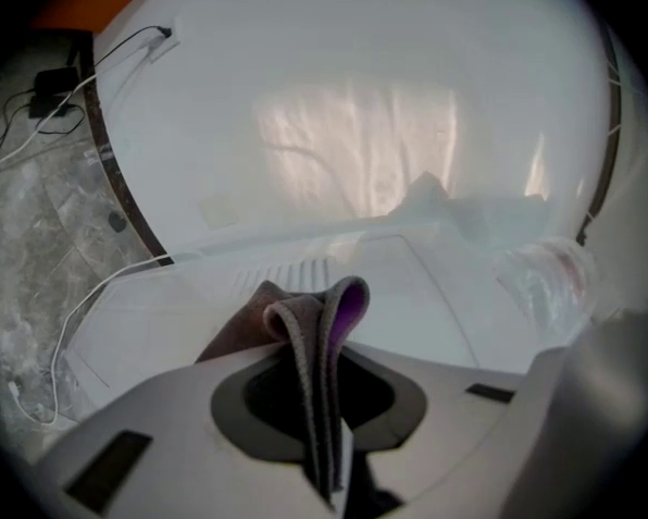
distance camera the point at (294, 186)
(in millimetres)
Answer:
364
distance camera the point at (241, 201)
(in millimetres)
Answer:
381
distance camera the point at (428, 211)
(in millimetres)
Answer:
409
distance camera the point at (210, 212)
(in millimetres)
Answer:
392
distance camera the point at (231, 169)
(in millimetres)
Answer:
325
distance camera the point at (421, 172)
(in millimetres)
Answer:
342
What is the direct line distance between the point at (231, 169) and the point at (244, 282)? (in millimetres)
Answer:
288
